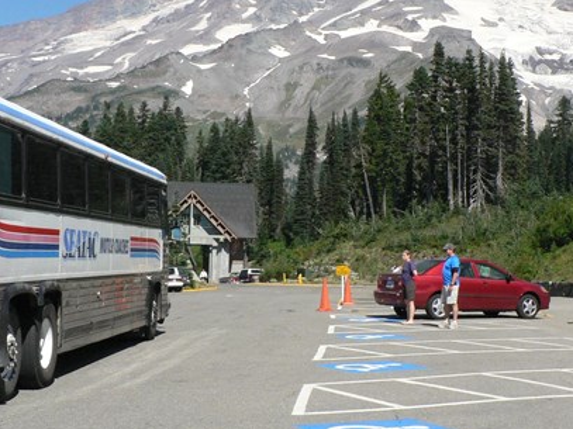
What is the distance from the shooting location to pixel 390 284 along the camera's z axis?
23263 millimetres

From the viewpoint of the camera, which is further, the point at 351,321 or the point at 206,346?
the point at 351,321

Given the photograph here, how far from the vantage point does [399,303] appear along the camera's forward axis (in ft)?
74.7

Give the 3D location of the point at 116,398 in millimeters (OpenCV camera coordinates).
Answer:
(-1908, 2067, 10663)

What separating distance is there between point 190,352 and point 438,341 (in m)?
4.75

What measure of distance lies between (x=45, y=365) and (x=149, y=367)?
7.89 feet

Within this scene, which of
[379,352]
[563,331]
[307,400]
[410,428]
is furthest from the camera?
[563,331]

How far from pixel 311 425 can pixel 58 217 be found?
4.75 meters

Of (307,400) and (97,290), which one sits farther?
(97,290)

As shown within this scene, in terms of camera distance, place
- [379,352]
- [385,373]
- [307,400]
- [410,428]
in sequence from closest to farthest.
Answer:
1. [410,428]
2. [307,400]
3. [385,373]
4. [379,352]

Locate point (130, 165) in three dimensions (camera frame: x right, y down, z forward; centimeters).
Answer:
(-263, -83, 1599)

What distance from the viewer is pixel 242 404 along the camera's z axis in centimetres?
1015

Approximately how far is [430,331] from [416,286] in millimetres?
2857

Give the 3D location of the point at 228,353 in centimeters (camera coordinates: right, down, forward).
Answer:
(-95, 229, 1560)

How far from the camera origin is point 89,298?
13.4m

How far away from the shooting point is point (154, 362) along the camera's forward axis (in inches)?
568

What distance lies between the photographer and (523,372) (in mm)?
12867

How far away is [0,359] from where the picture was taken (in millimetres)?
9963

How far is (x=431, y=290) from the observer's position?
23172mm

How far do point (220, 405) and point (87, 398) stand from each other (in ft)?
5.41

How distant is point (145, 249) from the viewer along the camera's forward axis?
17.1 m

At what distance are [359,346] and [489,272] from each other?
26.6 feet

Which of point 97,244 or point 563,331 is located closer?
point 97,244
